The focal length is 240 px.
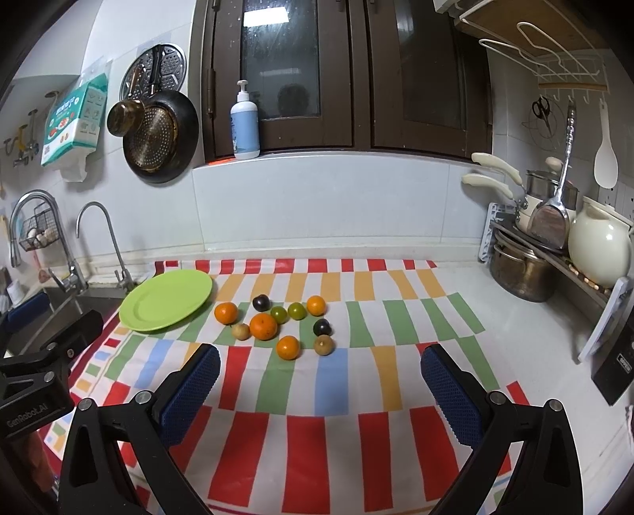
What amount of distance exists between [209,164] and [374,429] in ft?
1.925

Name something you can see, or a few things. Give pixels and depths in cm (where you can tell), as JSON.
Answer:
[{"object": "green plate", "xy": [169, 299], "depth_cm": 43.9}, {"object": "striped cloth", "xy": [317, 396], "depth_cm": 26.5}, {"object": "white jug", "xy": [598, 248]}, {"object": "soap bottle", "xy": [245, 123], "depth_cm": 42.8}]

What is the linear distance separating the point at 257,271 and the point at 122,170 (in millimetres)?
472

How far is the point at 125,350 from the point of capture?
306 millimetres

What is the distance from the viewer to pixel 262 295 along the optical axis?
1.362 feet

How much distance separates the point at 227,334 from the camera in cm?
36.2

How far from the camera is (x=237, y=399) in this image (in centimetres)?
25.7

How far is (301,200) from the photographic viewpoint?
0.512m

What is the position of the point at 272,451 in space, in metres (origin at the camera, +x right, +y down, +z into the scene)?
(-0.050, 0.184, 0.200)

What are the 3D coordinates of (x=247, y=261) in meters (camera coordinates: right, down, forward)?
(-0.172, -0.026, 0.554)

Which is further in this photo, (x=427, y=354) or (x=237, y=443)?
(x=237, y=443)

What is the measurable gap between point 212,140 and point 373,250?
1.561 feet

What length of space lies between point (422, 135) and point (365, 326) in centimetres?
47.3

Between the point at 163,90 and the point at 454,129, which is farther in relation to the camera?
the point at 454,129

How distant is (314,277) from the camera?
20.35 inches

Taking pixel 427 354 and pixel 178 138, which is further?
pixel 178 138

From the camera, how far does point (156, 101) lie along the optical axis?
338 mm

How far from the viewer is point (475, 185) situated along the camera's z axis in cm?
45.3
